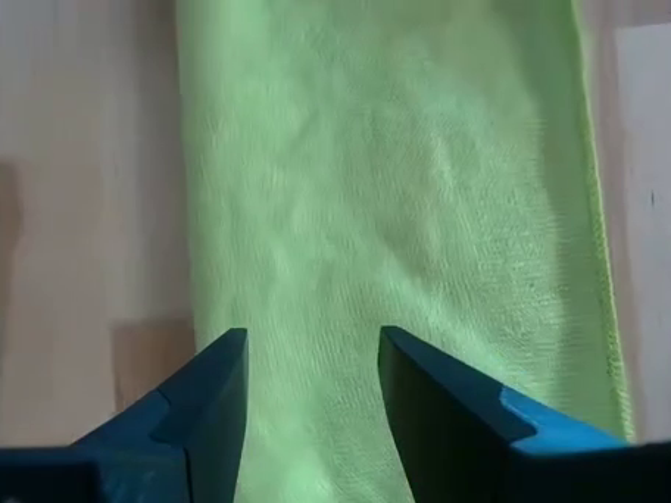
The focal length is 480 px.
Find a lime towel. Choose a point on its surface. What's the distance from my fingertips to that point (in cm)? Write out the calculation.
Where the fingertips would meet: pixel (317, 348), depth ≈ 10.9 cm
Lime towel: pixel (398, 206), depth ≈ 16.9 cm
Ahead = object depth − fingertip depth = 16.9 − 10.9 = 6.0 cm
Right of the fingertips ≈ 3.5 cm
Down from the fingertips ≈ -4.0 cm
Straight-line distance = √(ahead² + right² + down²) = √(6.0² + 3.5² + (-4.0)²) = 8.0 cm
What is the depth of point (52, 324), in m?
0.170
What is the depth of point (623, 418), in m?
0.163
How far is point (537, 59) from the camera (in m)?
0.171
